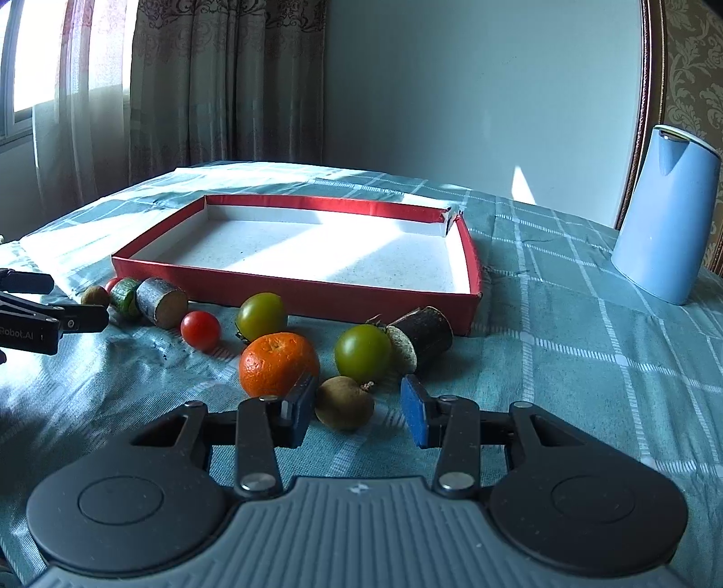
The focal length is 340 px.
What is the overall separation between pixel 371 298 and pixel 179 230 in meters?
0.267

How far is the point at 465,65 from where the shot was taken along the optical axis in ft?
3.010

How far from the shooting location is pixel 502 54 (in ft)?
2.700

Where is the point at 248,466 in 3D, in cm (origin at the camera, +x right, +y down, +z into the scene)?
(-2.3, 3.4, 6.1)

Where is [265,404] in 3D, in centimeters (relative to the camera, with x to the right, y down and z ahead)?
(-2.7, 2.9, 9.1)

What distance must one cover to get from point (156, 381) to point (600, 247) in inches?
23.82

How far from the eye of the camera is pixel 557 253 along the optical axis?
1.307ft

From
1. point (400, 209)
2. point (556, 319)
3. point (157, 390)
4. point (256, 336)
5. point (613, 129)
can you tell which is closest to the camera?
point (157, 390)

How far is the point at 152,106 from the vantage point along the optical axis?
808 mm

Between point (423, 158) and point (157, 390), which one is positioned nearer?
point (157, 390)

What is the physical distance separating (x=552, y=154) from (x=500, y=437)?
1114 mm

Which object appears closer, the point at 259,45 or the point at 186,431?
the point at 186,431

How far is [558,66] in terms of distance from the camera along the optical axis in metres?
0.728

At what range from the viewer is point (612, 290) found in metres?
0.323

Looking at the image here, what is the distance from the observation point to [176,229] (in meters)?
0.349

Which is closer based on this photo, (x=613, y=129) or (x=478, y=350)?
(x=478, y=350)

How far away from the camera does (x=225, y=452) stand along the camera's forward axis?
0.138 metres

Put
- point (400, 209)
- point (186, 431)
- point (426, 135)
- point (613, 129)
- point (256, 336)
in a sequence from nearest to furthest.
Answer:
point (186, 431) < point (256, 336) < point (400, 209) < point (613, 129) < point (426, 135)

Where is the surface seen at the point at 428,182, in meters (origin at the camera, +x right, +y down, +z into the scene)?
(0.142, -0.247, 0.659)

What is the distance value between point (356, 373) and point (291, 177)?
52.6 centimetres

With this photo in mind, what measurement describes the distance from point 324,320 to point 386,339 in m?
0.068

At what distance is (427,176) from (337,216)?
3.043 ft

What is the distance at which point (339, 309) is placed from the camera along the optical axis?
23.9 centimetres
